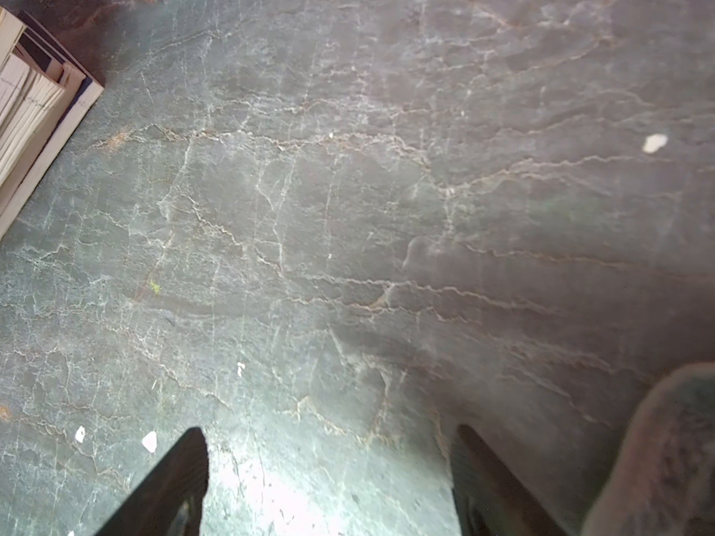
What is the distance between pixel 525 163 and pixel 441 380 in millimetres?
85

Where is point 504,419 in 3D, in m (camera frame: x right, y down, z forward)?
(0.051, 0.049, 0.137)

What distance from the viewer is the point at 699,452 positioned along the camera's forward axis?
4.80 inches

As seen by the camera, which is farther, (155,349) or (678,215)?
(155,349)

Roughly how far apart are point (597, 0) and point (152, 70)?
240 millimetres

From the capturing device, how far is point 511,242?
5.70 inches

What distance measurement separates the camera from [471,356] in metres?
0.143

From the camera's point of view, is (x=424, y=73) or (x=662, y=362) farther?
(x=424, y=73)

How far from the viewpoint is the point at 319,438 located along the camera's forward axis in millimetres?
154

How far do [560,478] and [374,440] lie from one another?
0.203 ft

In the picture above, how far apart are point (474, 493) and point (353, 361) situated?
0.075 meters

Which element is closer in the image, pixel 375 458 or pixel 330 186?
pixel 375 458

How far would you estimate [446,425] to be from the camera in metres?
0.142

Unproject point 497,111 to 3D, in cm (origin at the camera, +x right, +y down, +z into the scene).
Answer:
(5.7, -6.1, 15.4)

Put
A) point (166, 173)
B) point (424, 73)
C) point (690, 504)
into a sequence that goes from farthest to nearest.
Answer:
point (166, 173) → point (424, 73) → point (690, 504)

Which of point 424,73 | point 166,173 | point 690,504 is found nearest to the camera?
point 690,504

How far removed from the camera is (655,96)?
0.139 m

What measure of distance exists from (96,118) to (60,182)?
0.047 meters

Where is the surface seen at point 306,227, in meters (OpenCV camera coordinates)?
(-0.025, -0.018, 0.170)

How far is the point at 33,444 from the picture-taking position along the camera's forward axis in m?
0.198

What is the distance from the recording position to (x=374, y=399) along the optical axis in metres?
0.150

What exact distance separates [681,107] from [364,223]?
11.9 cm

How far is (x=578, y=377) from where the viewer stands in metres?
0.133
